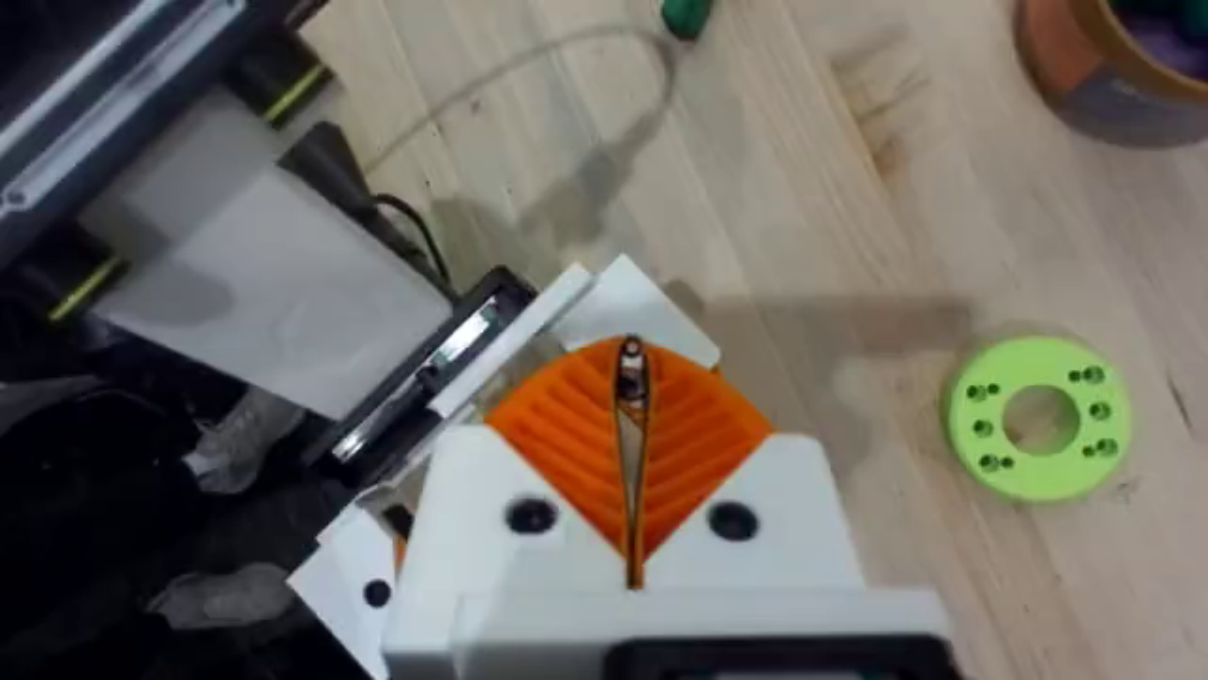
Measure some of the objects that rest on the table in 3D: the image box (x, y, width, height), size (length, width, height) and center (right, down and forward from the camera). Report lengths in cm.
- lime green plastic ring: [946, 336, 185, 166], [8.9, 8.5, 2.2], [23.1, 4.1, 37.3] cm

